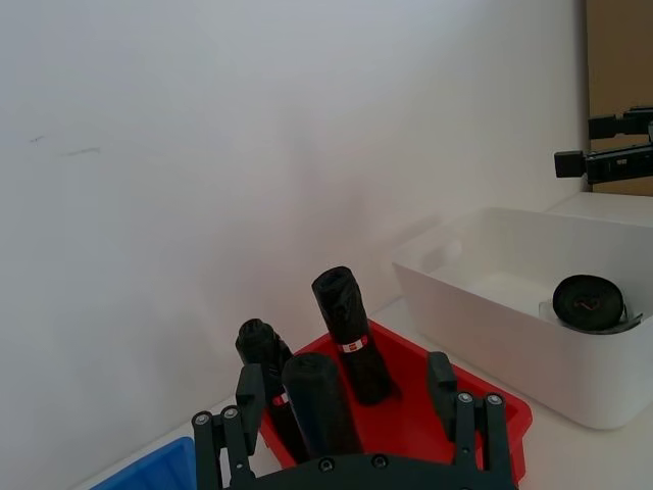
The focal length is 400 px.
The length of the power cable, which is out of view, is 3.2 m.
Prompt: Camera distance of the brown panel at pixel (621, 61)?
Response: Approximately 67.6 cm

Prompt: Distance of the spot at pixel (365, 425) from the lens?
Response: Approximately 42.9 cm

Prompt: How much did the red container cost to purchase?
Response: The price of the red container cannot be determined from the photograph.

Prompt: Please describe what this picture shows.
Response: A black gripper is positioned over a red bin containing black cylindrical objects, with a white bin to the right, part of a blue bin at the lower left, and a pale wall behind.

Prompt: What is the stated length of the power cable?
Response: 3.2 m

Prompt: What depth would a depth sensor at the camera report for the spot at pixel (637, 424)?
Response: Approximately 34.7 cm

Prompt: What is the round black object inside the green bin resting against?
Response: The bin holding it is white, not green.

